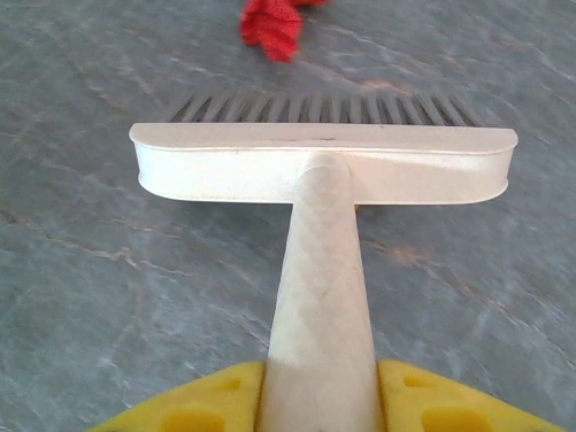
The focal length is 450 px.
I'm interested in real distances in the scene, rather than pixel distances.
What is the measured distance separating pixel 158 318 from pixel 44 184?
9.3 cm

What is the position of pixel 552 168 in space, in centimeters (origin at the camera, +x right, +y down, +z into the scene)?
(18.1, -3.3, 29.3)

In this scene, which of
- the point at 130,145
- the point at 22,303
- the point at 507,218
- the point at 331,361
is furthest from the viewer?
the point at 507,218

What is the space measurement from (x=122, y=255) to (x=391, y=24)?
0.231 m

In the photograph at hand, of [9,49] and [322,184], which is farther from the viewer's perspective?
[9,49]

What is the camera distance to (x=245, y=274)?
245mm

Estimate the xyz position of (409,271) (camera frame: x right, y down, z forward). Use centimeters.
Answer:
(7.1, 3.3, 25.8)

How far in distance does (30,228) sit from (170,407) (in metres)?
0.196

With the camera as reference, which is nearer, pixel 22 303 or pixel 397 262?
pixel 22 303

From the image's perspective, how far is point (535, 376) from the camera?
25.0 centimetres

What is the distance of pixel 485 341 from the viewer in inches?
9.92

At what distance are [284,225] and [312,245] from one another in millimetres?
141

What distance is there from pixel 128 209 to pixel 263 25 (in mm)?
132

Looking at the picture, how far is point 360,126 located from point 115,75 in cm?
16.4

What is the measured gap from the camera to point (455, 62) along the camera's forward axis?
0.306m

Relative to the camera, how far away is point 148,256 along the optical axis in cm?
24.0

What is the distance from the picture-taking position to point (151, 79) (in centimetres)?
26.9

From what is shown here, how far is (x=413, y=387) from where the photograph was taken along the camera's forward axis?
3.07 inches

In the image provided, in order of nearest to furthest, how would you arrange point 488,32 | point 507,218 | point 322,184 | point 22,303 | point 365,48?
1. point 322,184
2. point 22,303
3. point 507,218
4. point 365,48
5. point 488,32

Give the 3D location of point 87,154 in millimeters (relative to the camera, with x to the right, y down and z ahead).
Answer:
(-108, -33, 251)

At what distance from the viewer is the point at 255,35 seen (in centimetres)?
27.4

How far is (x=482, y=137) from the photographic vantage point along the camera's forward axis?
17.1cm
